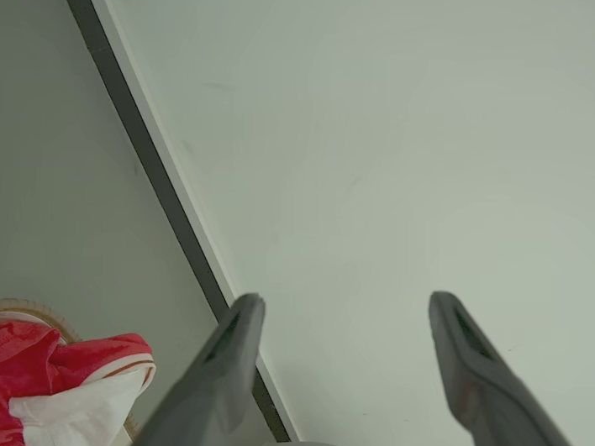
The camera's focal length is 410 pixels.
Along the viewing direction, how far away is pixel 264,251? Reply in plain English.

I'd say 81.7 cm.

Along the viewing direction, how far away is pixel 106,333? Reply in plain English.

I'd say 63.2 cm.

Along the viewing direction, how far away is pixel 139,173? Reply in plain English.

I'd say 79.0 cm.

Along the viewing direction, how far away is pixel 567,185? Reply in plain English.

I'd say 63.6 cm.

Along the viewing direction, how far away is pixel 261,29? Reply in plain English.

I'd say 66.7 cm.

